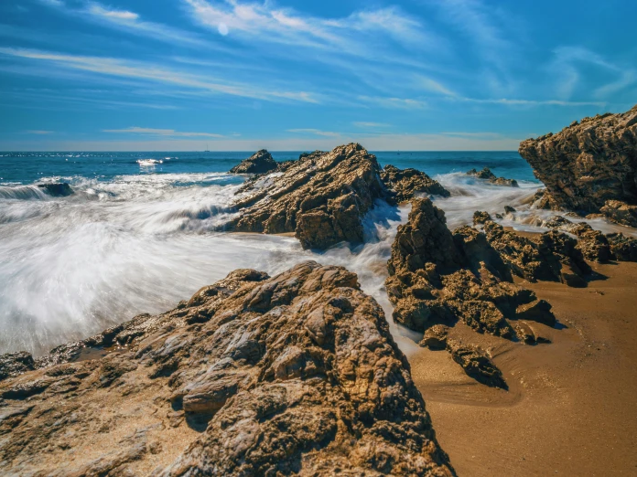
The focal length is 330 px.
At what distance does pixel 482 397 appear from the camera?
535 cm

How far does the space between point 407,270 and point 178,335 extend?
648 cm

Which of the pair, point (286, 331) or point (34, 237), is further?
point (34, 237)

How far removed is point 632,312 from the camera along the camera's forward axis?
7.49 m

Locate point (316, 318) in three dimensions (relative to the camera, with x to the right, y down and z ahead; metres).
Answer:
(-0.02, 0.88, 3.64)

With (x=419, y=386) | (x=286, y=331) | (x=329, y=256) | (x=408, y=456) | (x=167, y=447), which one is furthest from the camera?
(x=329, y=256)

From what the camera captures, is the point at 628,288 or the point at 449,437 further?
the point at 628,288

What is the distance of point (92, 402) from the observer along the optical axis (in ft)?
13.5

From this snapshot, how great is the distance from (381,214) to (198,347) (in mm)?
14081

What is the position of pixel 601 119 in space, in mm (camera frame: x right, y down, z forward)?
(12782, -5390, 14873)

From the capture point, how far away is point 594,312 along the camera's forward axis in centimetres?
753

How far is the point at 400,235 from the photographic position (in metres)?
10.2

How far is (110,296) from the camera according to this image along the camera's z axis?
10396mm

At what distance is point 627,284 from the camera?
887 cm

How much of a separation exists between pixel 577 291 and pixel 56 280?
15930 millimetres

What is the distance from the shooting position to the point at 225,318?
5120mm

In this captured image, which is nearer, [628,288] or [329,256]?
[628,288]

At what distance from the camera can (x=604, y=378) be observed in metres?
5.54

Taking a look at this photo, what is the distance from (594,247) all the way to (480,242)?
170 inches

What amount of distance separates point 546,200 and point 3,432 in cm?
2183

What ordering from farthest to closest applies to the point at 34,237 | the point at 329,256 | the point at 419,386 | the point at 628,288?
the point at 34,237 > the point at 329,256 > the point at 628,288 > the point at 419,386

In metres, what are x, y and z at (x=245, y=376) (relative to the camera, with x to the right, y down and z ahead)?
(-0.79, 1.50, 3.60)

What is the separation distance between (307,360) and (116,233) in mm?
17261
